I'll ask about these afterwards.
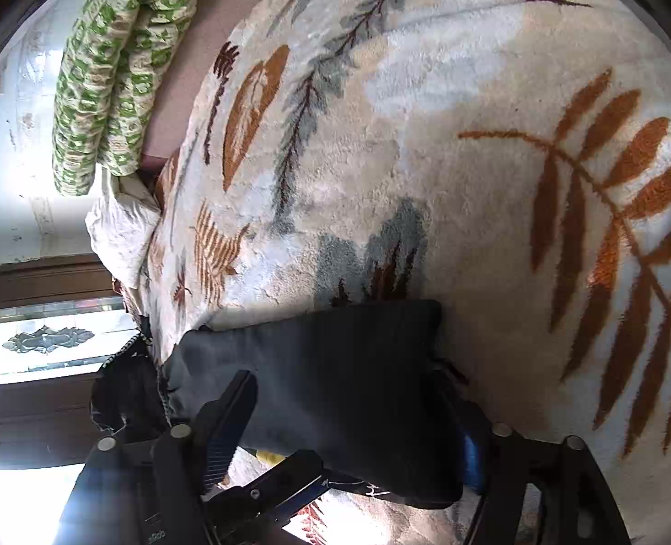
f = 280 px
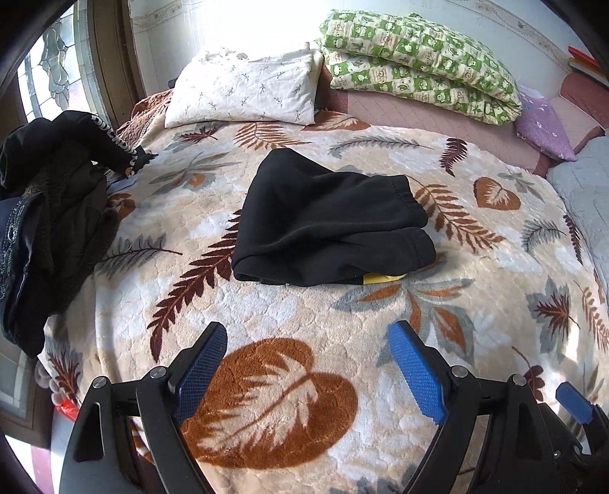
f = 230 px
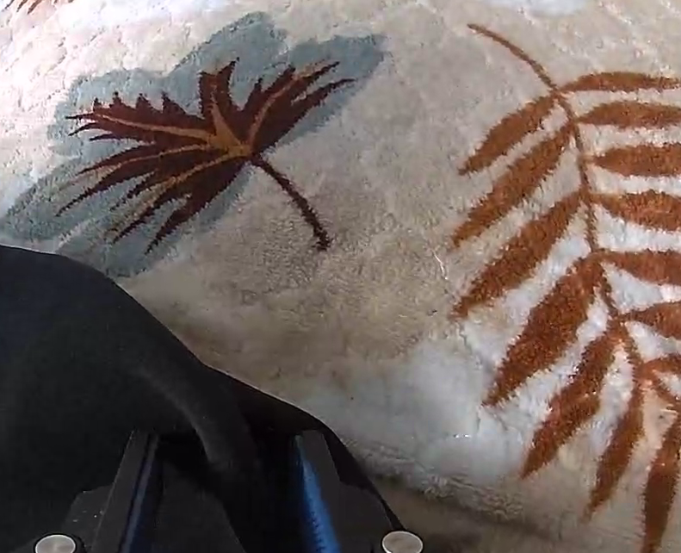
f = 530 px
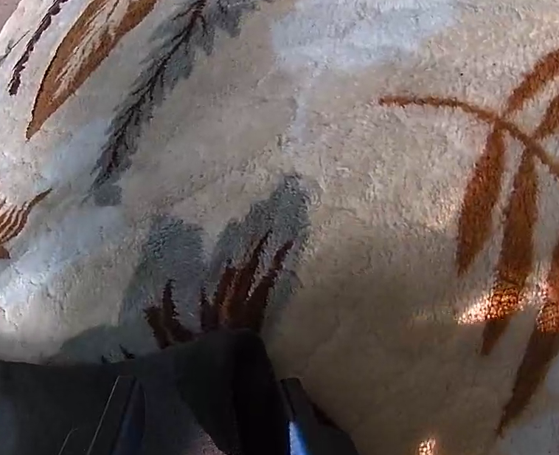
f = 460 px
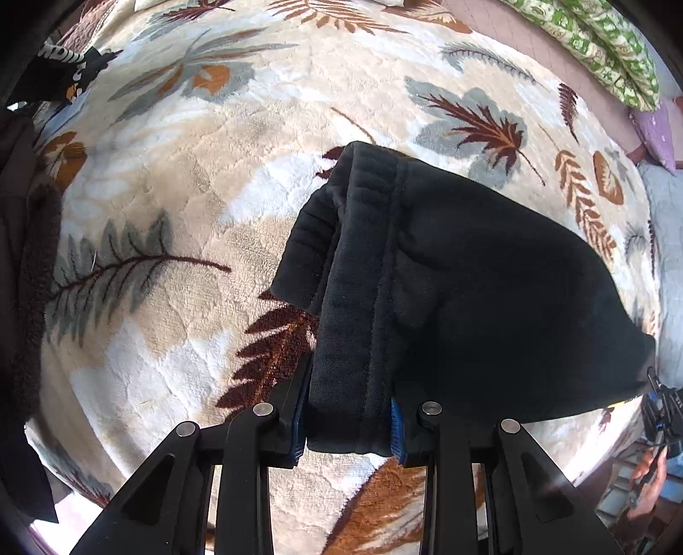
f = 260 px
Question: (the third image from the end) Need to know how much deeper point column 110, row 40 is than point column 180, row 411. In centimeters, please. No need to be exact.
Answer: Estimated 12 cm.

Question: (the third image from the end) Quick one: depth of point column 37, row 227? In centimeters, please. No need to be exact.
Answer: Estimated at 19 cm.

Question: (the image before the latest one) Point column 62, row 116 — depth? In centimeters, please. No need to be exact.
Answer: About 27 cm from the camera.

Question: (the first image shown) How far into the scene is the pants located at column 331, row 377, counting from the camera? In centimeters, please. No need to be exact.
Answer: I'd estimate 15 cm.

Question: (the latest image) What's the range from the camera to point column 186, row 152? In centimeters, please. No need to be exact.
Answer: It's 12 cm away.

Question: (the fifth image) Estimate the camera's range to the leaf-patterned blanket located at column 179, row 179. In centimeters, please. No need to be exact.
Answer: About 12 cm from the camera.

